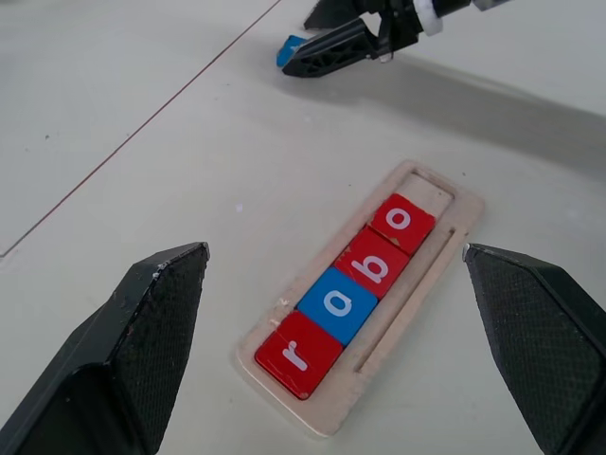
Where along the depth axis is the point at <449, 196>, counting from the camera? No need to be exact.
23cm.
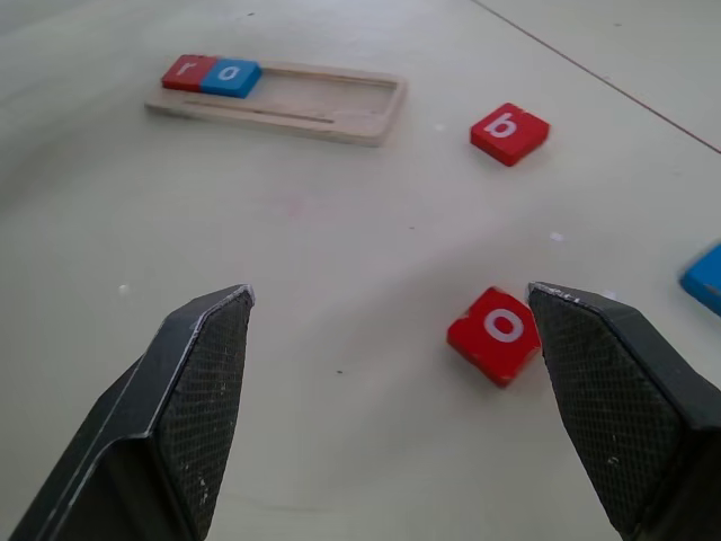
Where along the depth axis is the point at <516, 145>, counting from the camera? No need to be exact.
22cm.
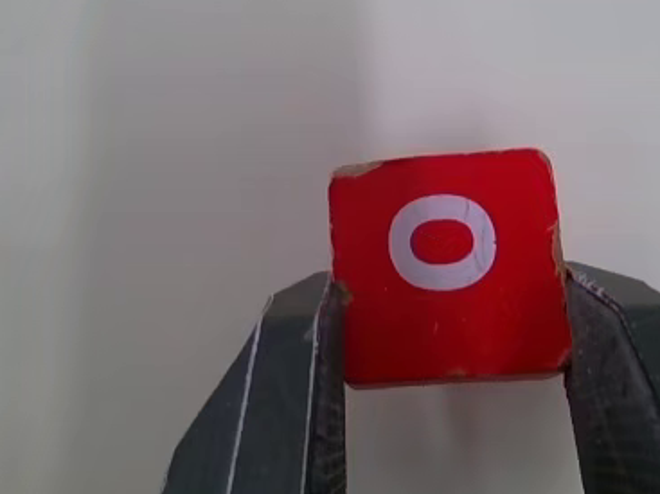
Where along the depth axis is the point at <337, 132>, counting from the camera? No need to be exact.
12cm.
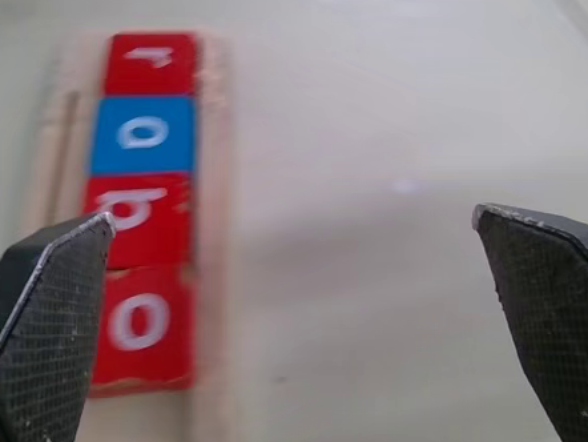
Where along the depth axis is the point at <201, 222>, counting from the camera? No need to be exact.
15cm.
